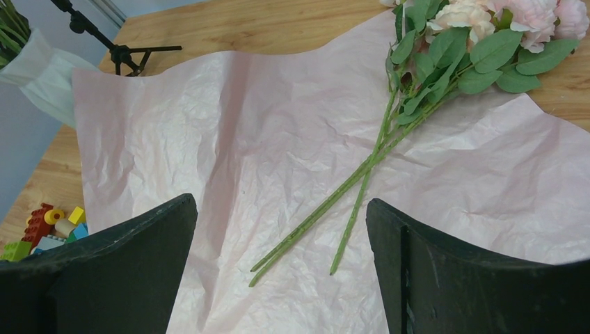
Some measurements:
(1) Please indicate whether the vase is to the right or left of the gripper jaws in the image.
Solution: left
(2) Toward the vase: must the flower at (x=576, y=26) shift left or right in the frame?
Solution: left
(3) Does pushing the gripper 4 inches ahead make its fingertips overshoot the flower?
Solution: no
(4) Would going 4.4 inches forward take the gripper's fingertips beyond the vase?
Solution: no
